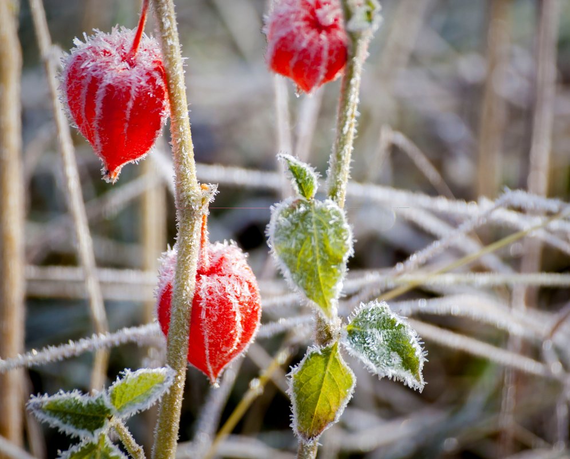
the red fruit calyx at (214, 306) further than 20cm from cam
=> yes
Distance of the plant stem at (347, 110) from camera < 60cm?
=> yes
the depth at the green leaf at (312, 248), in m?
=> Maybe 0.32m.
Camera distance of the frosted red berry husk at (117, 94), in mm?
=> 341mm, roughly.
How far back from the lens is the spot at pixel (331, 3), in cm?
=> 33cm.
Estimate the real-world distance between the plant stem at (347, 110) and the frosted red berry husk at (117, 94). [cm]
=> approx 8cm
